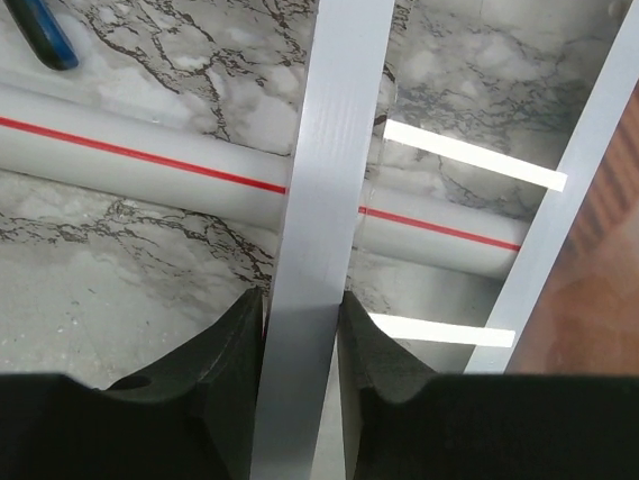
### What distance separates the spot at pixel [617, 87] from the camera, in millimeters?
162 mm

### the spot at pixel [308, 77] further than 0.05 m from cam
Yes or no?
Yes

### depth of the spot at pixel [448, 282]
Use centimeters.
18.9 cm

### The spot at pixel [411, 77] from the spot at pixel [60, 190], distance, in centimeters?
14.1 cm

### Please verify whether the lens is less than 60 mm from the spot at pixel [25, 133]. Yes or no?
No

